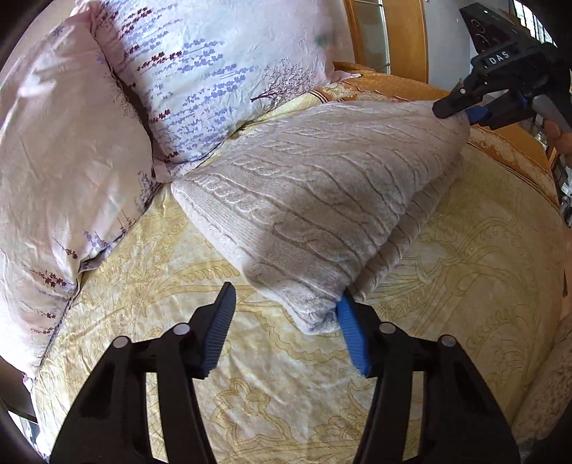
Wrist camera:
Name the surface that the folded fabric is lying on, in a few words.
A bed with a yellowish patterned cover
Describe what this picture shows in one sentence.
Black gripper fingers hold the near end of a folded, pale cable-knit item on a bed with floral pillows, while another black gripper reaches its far end from the right.
What's the depth of the bed at x=465, y=286 in this frame?
Approximately 0.116 m.
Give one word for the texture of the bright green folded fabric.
Knitted, although the folded fabric is pale beige or grey, not bright green.
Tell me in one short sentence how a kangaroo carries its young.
A mother kangaroo carries her joey in a pouch on her belly.
